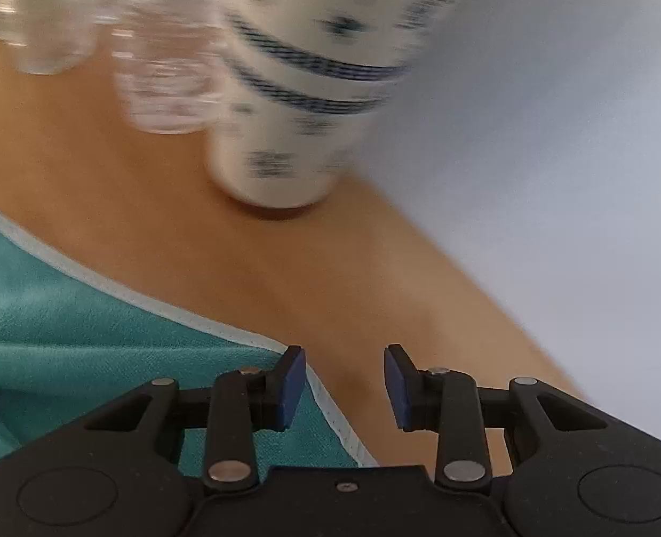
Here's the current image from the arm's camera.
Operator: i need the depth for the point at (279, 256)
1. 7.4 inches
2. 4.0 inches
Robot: 1.
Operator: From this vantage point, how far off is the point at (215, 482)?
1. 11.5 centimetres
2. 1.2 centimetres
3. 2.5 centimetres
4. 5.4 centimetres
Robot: 4.
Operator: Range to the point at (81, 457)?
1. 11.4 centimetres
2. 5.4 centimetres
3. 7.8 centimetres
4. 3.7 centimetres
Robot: 2.
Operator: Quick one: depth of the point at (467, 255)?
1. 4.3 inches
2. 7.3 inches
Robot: 2.
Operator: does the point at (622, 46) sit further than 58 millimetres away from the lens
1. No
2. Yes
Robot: 2.
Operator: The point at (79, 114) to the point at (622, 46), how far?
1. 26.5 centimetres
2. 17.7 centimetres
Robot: 1.
